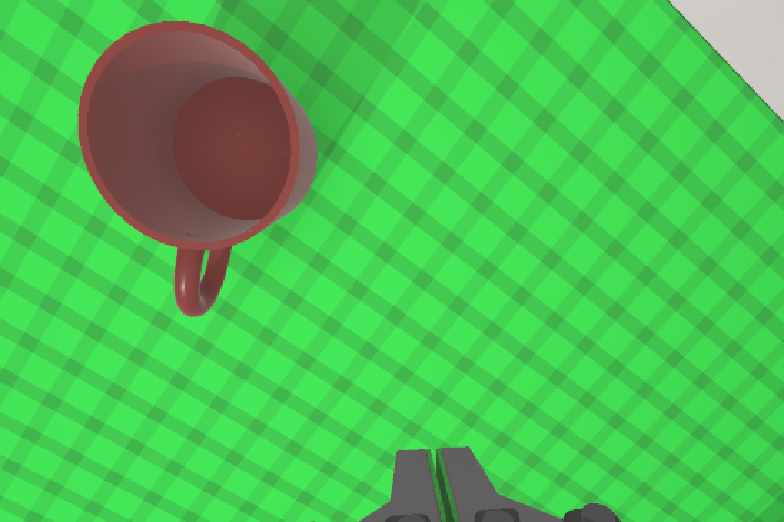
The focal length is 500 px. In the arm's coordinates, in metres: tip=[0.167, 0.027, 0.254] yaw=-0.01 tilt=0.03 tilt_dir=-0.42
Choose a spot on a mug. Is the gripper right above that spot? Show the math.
Mug: at (193, 146)
Where the gripper would land: (383, 280)
Offset right in the image ≈ -0.091 m
Offset up in the image ≈ 0.074 m
Image right, in the arm's axes = (cos(yaw), sin(yaw)) = (cos(-0.01), sin(-0.01)) = (1.000, -0.010)
Image up, in the arm's axes = (-sin(yaw), cos(yaw)) = (0.010, 1.000)
Move = offset right × image right + offset up × image up = -0.091 × (1.000, -0.010) + 0.074 × (0.010, 1.000) = (-0.090, 0.075) m
Goal = tip + move = (0.167, 0.027) + (-0.090, 0.075) = (0.077, 0.102) m
Length of the move = √((-0.090)² + 0.075²) = 0.117 m
Lined up (within 0.02 m)? 0.117 ≥ 0.02, so no
